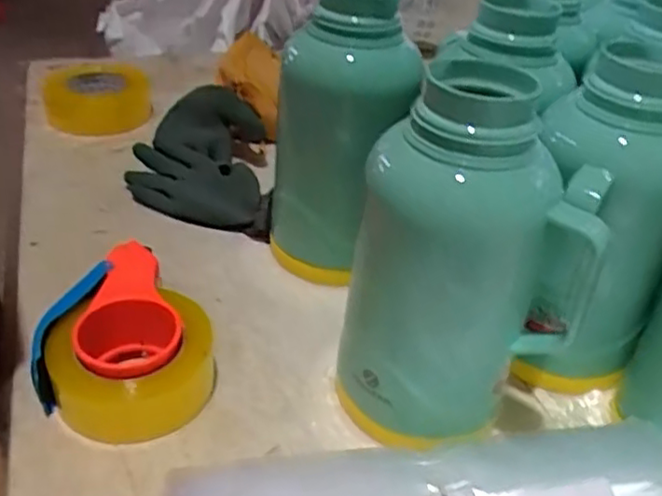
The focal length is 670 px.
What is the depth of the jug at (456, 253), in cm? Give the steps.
Opposite edges: (487, 61), (428, 448)
Actual span ≈ 26.8 cm
Span in pixels = √((487 − 428)² + (448 − 61)²) = 391 px
Distance from the camera = focal length × actual span / span in pixels = 670 × 26.8 / 391 = 45.9 cm
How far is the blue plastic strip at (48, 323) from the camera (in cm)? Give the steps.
Opposite edges: (106, 259), (45, 412)
Actual span ≈ 13.0 cm
Span in pixels = √((106 − 45)² + (412 − 259)²) = 165 px
Distance from the camera = focal length × actual span / span in pixels = 670 × 13.0 / 165 = 52.8 cm
